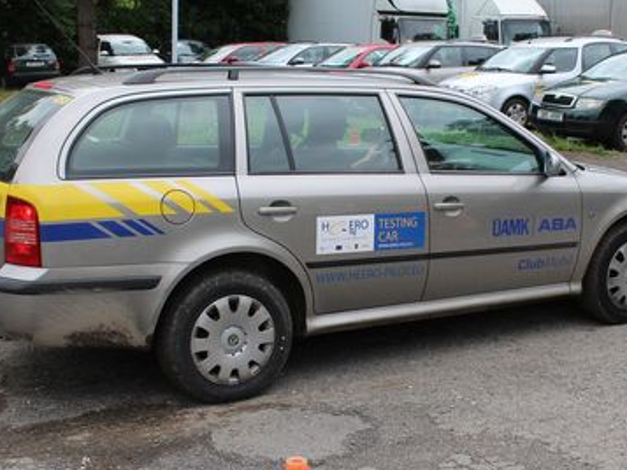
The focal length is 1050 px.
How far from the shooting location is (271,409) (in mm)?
5228

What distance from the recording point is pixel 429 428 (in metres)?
4.95

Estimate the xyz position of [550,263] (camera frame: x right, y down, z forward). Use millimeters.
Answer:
(1448, 177, 6320)

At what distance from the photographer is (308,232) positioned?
5440 millimetres

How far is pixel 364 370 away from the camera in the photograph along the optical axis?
19.2 feet

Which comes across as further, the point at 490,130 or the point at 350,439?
the point at 490,130

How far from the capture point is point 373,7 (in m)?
28.9

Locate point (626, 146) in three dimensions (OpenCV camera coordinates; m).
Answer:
(4.89, -1.39, 16.14)

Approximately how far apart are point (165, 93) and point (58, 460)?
6.19ft

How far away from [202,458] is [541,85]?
1421 cm

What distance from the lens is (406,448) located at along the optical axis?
4.72m

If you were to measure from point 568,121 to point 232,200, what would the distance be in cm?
1185

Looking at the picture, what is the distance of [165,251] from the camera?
511cm

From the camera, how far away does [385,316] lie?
18.9 feet

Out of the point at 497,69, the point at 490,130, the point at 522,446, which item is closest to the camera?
the point at 522,446

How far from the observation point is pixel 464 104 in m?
6.24

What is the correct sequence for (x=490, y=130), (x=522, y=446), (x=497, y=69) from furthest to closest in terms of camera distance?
1. (x=497, y=69)
2. (x=490, y=130)
3. (x=522, y=446)

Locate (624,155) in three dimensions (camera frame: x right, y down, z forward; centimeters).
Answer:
(478, -123, 1589)

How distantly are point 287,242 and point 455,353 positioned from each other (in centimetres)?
140

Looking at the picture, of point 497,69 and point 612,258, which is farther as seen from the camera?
point 497,69

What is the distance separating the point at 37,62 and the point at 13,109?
2939 cm

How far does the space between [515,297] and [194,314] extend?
2074 millimetres

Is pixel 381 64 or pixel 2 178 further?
pixel 381 64
